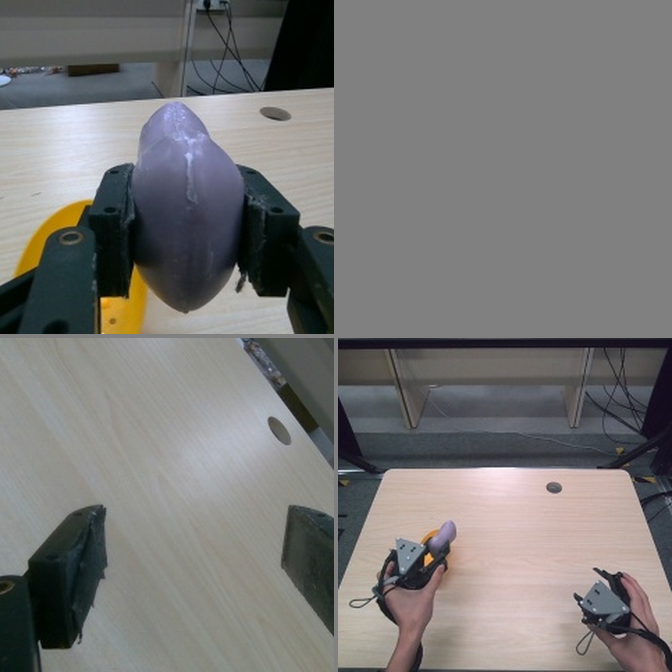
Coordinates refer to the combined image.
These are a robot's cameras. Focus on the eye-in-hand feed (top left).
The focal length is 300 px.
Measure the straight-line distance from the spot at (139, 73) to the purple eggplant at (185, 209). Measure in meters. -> Looks like 2.921 m.
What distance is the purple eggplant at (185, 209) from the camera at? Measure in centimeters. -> Depth: 7.4 cm.
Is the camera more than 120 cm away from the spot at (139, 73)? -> yes
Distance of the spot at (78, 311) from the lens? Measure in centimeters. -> 5.0 cm, roughly.
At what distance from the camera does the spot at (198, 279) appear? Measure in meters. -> Around 0.077 m.
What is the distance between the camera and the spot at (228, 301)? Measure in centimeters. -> Its depth is about 22.6 cm.
